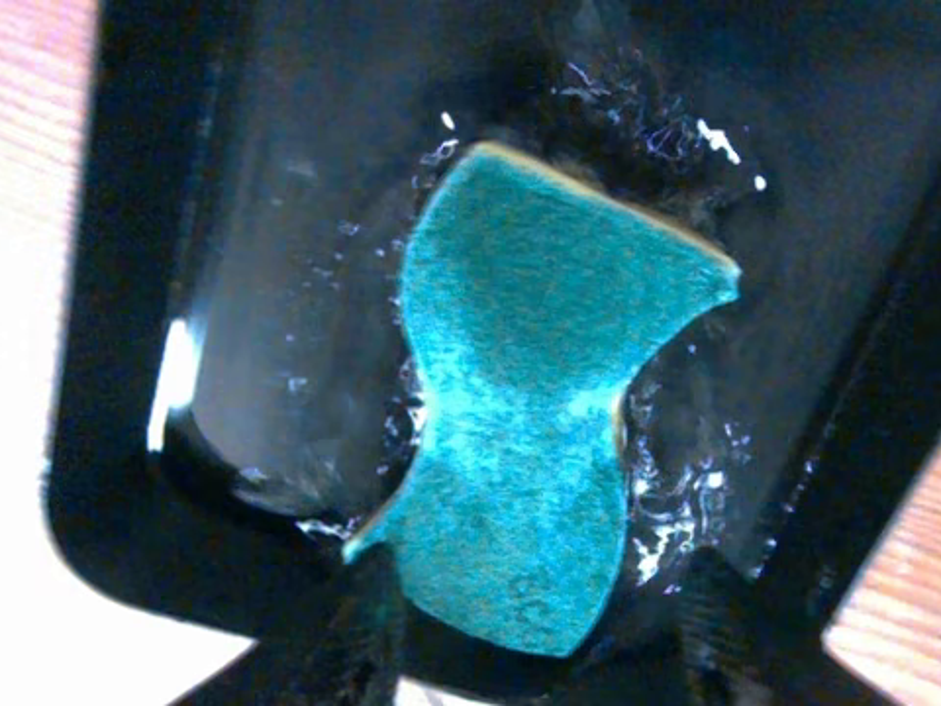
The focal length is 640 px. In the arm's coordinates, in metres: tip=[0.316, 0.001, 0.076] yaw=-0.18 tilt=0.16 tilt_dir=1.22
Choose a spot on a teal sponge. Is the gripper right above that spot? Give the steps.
Teal sponge: pixel (547, 393)
Going straight down, the gripper lands at: (531, 437)
Error right in the image: about 0.004 m
Error up in the image: about 0.011 m
Image right, in the arm's axes = (cos(yaw), sin(yaw)) = (cos(-0.18), sin(-0.18)) = (0.984, -0.179)
Image up, in the arm's axes = (-sin(yaw), cos(yaw)) = (0.179, 0.984)
Move = error right * image right + error up * image up = 0.004 * (0.984, -0.179) + 0.011 * (0.179, 0.984) = (0.006, 0.010) m
New position = tip + move = (0.316, 0.001) + (0.006, 0.010) = (0.322, 0.011) m
Length of the move = sqrt(0.006^2 + 0.010^2) = 0.012 m
Lined up (within 0.02 m)? 0.012 < 0.02, so yes
